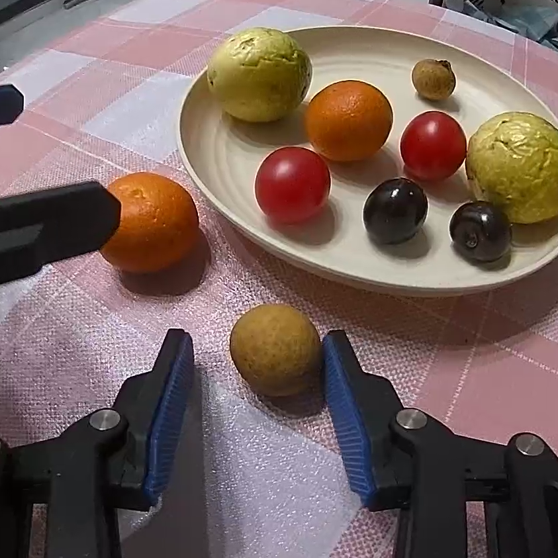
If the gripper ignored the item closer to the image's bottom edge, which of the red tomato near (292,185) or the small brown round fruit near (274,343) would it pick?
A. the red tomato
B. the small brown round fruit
A
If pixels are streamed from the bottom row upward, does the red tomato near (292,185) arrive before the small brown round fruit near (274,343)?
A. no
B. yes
A
